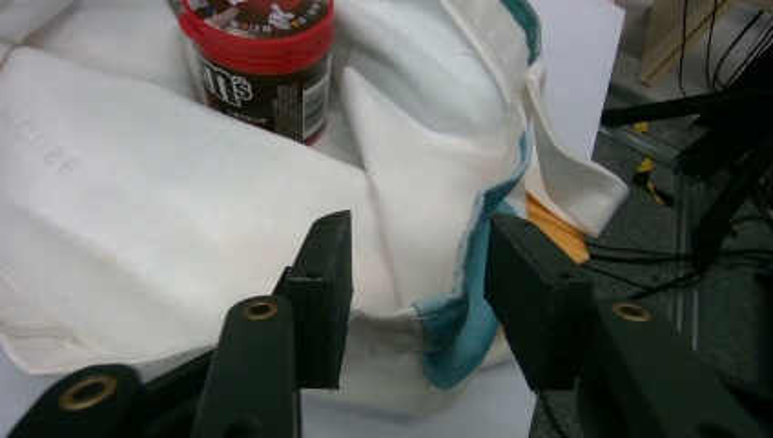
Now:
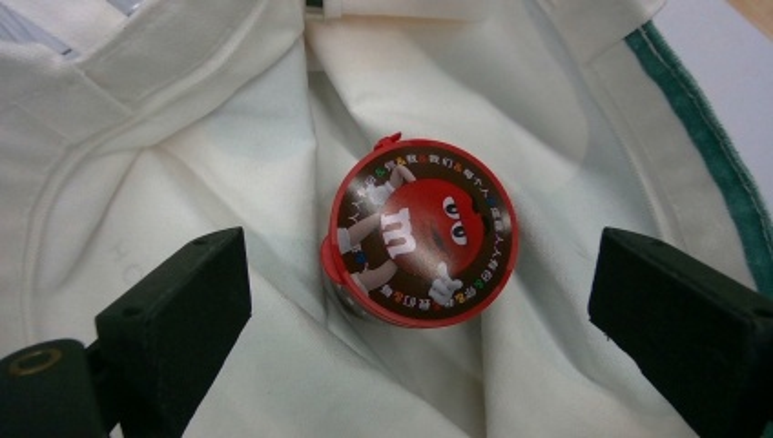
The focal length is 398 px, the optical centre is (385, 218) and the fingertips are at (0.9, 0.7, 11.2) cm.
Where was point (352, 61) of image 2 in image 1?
out of view
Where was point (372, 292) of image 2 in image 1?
[223, 27]
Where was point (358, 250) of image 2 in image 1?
[206, 5]
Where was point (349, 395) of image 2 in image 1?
[234, 140]
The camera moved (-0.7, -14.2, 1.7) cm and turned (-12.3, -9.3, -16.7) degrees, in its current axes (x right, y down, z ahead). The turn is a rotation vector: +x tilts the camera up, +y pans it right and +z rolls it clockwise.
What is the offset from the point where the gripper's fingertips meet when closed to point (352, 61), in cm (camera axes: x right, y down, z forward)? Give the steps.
Match in image 1: out of view, so can't triangulate
Estimated depth: about 18.8 cm
Right of the camera = (x - centre x) * depth / focal length = (352 - 385) * 18.8 / 398 = -1.6 cm
Down from the camera = (y - centre y) * depth / focal length = (61 - 218) * 18.8 / 398 = -7.4 cm
Offset = (right, down, depth) - fingertips = (-1.6, -7.4, 18.8) - (0.9, 0.7, 11.2) = (-2.5, -8.1, 7.6) cm
Would closing now pinch that exact spot? no
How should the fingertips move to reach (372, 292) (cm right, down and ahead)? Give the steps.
Match in image 1: (223, 27)
Lens distortion: small
Corrected for the turn = (223, 27) rotated by (12.3, 9.3, 16.7) degrees = (355, -115)
Disparity in y = -115 - 292 = -407 px
Pixels from centre = -115 - 218 = -333 px
Depth = (focal length * move down - pixels from centre * move ahead) / disparity = (398 * (-14.2) - (-333) * 1.7) / (-407) = (-5651.6 - (-566.1)) / (-407) = -5085.5 / (-407) = 12.5 cm
Right of the camera = (x - centre x) * depth / focal length = (372 - 385) * 12.5 / 398 = -0.4 cm
Down from the camera = (y - centre y) * depth / focal length = (292 - 218) * 12.5 / 398 = 2.3 cm
Offset = (right, down, depth) - fingertips = (-0.4, 2.3, 12.5) - (0.9, 0.7, 11.2) = (-1.3, 1.6, 1.3) cm
Would closing now pinch that exact spot? no
